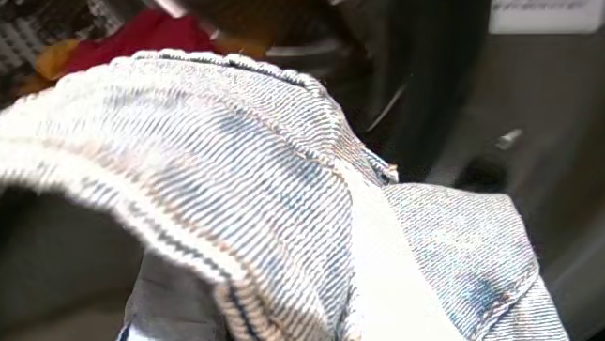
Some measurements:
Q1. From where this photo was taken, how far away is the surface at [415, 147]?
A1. 12 inches

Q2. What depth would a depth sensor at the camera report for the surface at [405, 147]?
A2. 12 inches

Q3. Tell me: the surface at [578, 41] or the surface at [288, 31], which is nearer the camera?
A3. The surface at [578, 41]

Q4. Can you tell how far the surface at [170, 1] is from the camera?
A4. 33 inches

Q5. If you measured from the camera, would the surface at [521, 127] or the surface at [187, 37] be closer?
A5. The surface at [521, 127]

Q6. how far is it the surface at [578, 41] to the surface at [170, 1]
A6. 26 inches

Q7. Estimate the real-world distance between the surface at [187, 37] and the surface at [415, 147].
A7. 15 inches

